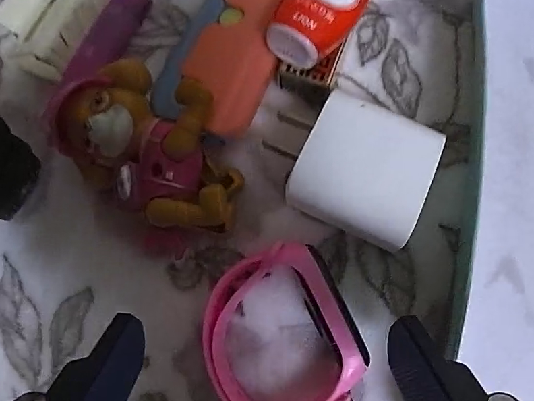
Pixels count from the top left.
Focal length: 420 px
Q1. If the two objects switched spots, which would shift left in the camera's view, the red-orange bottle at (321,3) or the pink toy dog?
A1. the red-orange bottle

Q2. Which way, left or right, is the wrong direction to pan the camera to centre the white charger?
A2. left

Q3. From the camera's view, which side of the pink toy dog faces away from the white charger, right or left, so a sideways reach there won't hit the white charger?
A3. left

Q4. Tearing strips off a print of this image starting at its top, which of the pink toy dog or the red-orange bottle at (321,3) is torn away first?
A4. the red-orange bottle

